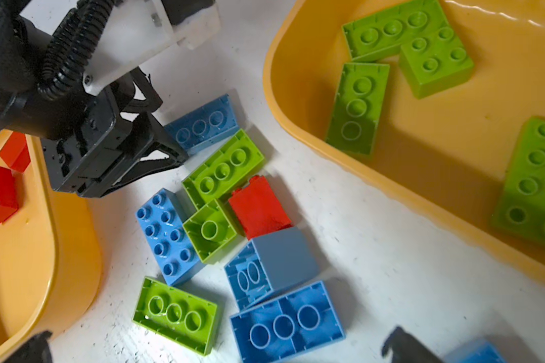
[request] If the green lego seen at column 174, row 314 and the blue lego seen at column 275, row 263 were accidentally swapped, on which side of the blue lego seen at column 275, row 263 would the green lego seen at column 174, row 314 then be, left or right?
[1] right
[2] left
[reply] [1]
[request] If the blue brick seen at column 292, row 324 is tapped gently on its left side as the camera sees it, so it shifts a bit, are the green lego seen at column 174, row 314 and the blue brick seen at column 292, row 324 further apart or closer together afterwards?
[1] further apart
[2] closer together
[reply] [1]
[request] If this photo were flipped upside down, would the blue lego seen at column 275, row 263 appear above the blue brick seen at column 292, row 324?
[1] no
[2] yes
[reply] [1]
